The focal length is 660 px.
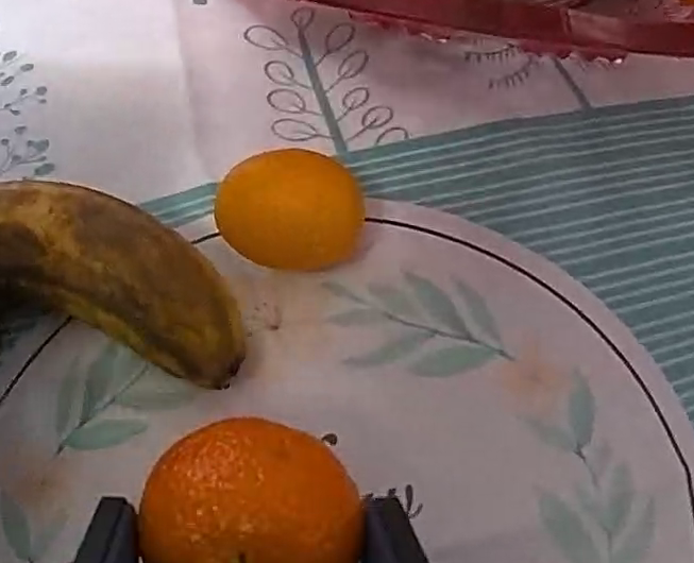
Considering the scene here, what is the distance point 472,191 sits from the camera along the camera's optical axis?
0.180 metres

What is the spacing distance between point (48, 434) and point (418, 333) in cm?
9.9

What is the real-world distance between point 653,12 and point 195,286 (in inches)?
6.91

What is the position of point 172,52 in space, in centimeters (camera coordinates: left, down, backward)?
(5.9, -8.2, -21.4)

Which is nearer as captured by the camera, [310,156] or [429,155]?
[310,156]

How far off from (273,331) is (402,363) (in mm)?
33

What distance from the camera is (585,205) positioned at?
0.579 ft

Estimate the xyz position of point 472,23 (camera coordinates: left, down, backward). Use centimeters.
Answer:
(-2.5, -4.9, -11.6)

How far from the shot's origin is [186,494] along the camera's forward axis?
0.332ft

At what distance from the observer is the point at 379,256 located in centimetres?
17.1

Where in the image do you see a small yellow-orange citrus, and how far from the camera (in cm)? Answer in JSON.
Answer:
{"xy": [289, 207], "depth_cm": 14.9}

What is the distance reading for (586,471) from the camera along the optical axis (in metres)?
0.143

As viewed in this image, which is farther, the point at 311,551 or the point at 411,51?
the point at 411,51

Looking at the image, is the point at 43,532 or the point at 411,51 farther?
the point at 411,51

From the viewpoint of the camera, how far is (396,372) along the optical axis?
0.157 m

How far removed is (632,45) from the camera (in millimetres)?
113

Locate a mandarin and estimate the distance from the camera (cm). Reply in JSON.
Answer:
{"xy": [252, 526], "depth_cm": 9.5}

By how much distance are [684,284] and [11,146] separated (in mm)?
217

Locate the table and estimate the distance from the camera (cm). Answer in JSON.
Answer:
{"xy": [56, 37], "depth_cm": 22.5}

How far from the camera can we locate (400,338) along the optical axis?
16.1 centimetres
